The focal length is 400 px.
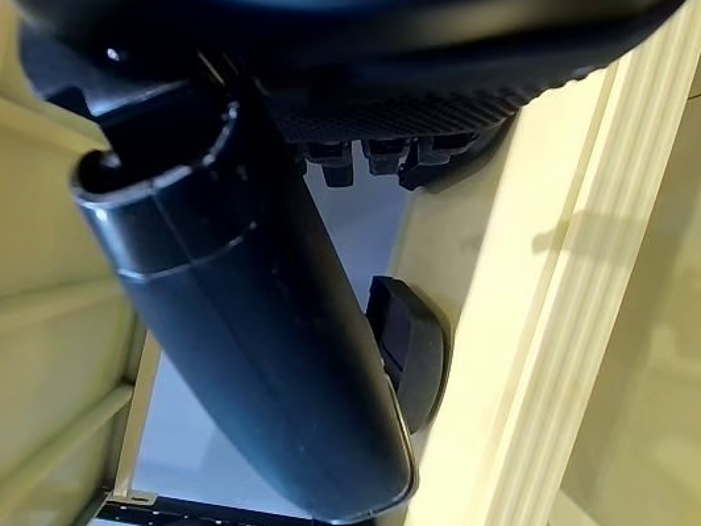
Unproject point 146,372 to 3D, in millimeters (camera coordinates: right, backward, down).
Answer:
(-358, -686, 192)

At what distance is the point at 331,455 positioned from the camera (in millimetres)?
68

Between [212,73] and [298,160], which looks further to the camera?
[298,160]

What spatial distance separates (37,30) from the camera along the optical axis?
0.157 ft

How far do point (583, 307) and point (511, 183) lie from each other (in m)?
0.133

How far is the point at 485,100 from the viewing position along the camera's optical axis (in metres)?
0.062

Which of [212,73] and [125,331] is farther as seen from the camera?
[125,331]

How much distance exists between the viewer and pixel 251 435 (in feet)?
0.218

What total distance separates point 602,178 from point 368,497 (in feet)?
0.800

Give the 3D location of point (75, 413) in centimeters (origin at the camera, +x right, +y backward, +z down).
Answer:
(-35.9, -50.7, 19.6)

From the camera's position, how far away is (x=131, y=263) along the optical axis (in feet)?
0.173

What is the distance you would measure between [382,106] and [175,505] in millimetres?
960

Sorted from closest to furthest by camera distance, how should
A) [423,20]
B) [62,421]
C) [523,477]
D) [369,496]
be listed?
[423,20]
[369,496]
[523,477]
[62,421]

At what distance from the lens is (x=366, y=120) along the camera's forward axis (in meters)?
0.067

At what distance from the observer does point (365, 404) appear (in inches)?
2.73

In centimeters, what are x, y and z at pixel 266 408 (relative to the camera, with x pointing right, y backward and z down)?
(-1.4, -6.3, 2.3)

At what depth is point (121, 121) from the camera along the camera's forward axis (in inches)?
2.00

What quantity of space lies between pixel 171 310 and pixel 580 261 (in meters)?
0.248

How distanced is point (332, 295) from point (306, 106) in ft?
0.097

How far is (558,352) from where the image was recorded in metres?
0.240

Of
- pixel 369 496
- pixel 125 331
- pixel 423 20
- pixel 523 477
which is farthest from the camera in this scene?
pixel 125 331

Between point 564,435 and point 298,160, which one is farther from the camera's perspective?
point 564,435

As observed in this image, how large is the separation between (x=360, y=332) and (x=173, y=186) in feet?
0.126
